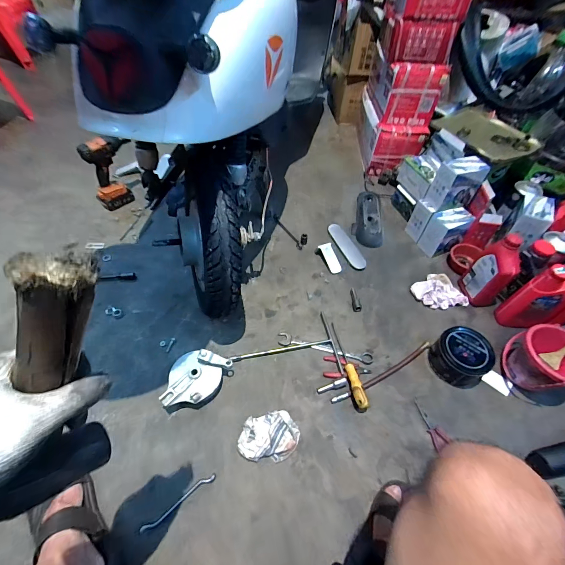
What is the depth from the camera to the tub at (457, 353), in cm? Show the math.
Opposite edges: (482, 334), (440, 379)
Actual size parallel to the image plane: about 15.9 cm
Size in pixels = sqrt((482 - 440)^2 + (379 - 334)^2) = 62 px
Focal length: about 300 px
Depth = focal length * actual size / size in pixels = 300 * 15.9 / 62 = 76.9 cm
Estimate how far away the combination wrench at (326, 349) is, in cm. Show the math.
Opposite edges: (278, 337), (373, 360)
Actual size parallel to the image plane: about 26.7 cm
Size in pixels = sqrt((373 - 278)^2 + (360 - 337)^2) = 98 px
Depth = focal length * actual size / size in pixels = 300 * 26.7 / 98 = 81.7 cm
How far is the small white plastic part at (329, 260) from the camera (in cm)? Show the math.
Opposite edges: (323, 244), (336, 274)
Actual size parallel to the image plane: about 11.2 cm
Size in pixels = sqrt((336 - 323)^2 + (274 - 244)^2) = 33 px
Depth = focal length * actual size / size in pixels = 300 * 11.2 / 33 = 101.8 cm
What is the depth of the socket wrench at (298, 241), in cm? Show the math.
Opposite edges: (274, 214), (303, 248)
Actual size parallel to the image plane: about 16.3 cm
Size in pixels = sqrt((303 - 274)^2 + (248 - 214)^2) = 45 px
Depth = focal length * actual size / size in pixels = 300 * 16.3 / 45 = 108.7 cm
